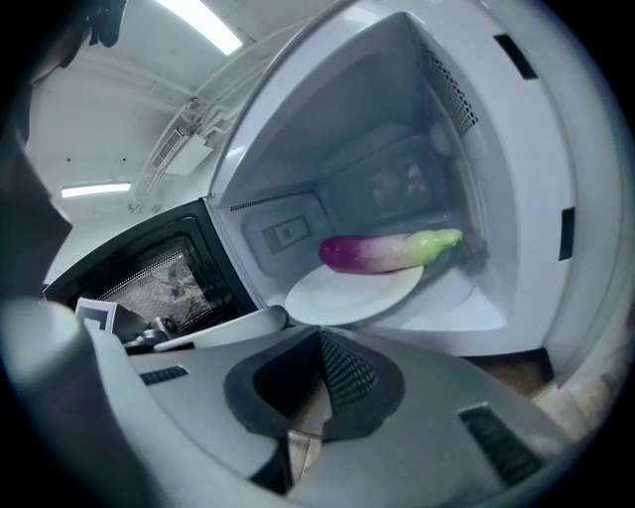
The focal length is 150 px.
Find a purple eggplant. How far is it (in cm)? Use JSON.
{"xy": [388, 250], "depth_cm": 14.2}
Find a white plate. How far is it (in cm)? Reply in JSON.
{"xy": [351, 293], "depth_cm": 14.7}
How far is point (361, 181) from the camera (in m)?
0.309
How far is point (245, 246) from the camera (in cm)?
22.7
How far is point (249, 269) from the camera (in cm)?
22.6
